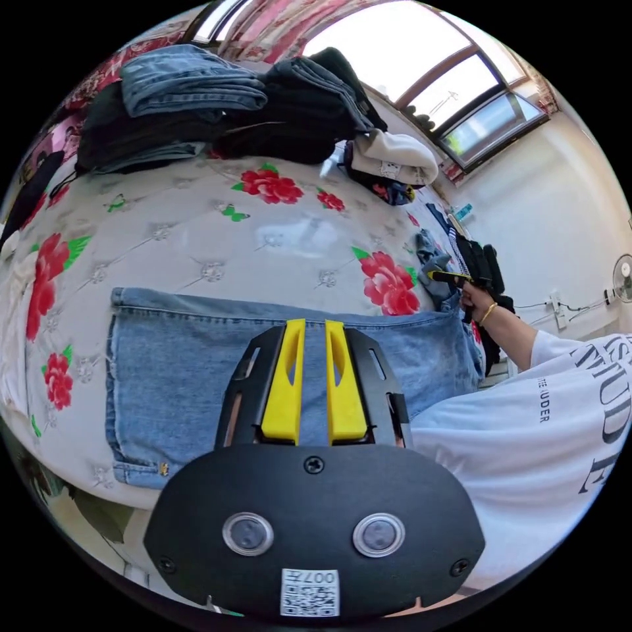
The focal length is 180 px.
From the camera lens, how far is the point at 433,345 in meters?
0.417

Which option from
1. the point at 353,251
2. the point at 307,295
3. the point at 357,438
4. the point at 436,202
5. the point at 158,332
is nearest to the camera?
the point at 357,438

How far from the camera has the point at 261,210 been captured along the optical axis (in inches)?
12.64

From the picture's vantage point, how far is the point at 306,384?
246mm

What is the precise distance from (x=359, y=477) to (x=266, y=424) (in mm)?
38

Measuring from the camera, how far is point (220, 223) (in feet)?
0.893

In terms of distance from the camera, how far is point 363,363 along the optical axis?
0.089 meters

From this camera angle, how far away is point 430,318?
0.427 metres

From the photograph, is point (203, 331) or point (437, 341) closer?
point (203, 331)

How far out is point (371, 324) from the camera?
33.9 cm

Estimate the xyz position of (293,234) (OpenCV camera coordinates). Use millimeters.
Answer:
(-47, -170, 339)

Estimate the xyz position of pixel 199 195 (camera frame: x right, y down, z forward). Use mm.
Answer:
(-228, -242, 266)

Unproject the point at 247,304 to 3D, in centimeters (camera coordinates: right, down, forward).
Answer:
(-9.7, -2.3, 24.7)

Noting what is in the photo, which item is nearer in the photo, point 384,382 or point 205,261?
point 384,382

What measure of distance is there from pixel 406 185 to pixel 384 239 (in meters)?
0.295

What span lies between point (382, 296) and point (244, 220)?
0.322m

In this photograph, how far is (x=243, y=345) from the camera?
22.7 centimetres

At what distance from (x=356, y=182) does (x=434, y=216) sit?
0.782 meters

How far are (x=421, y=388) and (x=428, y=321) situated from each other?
0.550 feet

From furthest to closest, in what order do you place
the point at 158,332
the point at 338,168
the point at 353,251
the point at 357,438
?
the point at 338,168 > the point at 353,251 > the point at 158,332 > the point at 357,438

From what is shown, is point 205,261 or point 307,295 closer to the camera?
point 205,261

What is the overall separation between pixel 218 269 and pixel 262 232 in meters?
0.112

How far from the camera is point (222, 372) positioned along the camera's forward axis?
20.4cm
